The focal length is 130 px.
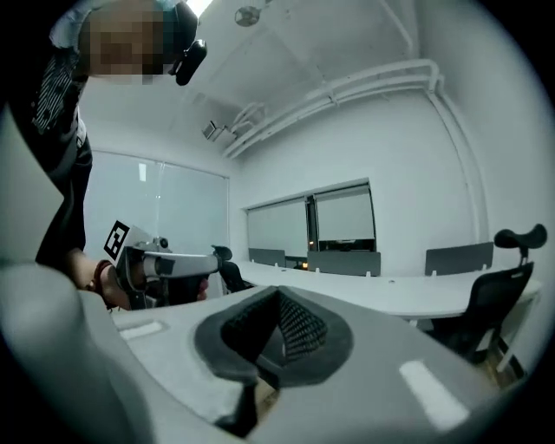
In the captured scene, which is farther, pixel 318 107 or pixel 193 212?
pixel 193 212

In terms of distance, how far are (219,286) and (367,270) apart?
2.089 metres

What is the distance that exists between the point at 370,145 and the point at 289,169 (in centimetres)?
110.1

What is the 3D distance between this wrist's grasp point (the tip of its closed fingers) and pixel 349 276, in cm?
141.8

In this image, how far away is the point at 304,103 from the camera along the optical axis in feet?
4.293

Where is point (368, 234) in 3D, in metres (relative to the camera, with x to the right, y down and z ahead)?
(1.041, 0.169, 1.319)

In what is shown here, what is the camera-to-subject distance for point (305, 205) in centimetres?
179.7

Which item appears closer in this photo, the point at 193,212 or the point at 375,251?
the point at 375,251

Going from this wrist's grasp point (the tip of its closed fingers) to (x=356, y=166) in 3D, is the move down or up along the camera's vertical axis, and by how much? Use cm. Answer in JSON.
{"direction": "up", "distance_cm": 63.9}

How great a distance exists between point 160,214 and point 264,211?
160.1 centimetres

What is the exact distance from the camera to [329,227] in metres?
1.614

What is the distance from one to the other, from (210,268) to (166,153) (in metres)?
2.335

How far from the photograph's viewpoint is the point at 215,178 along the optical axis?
2.135 metres

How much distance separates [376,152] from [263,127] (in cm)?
155.6

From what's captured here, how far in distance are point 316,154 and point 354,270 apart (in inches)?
57.01

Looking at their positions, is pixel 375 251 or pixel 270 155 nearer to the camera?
pixel 375 251

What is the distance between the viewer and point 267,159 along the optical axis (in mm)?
2124

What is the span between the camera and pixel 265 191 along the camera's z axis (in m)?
2.098

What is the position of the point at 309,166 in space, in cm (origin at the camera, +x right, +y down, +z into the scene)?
(42.3, -70.0, 163.5)

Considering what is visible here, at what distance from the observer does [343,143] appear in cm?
134.6

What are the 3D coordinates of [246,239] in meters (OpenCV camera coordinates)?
(-0.596, 0.391, 2.512)

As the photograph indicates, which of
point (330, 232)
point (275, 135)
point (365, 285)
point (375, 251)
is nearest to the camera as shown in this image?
point (365, 285)

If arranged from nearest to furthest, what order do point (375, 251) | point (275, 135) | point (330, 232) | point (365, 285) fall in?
point (365, 285) < point (375, 251) < point (330, 232) < point (275, 135)

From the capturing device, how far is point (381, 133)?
1.069 m

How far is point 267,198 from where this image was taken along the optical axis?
81.37 inches

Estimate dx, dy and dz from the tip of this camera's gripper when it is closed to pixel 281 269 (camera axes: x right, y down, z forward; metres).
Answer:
(0.065, 0.609, 1.582)

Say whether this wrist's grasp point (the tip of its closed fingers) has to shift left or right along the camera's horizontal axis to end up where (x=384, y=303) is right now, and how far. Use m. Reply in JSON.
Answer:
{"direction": "right", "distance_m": 0.703}
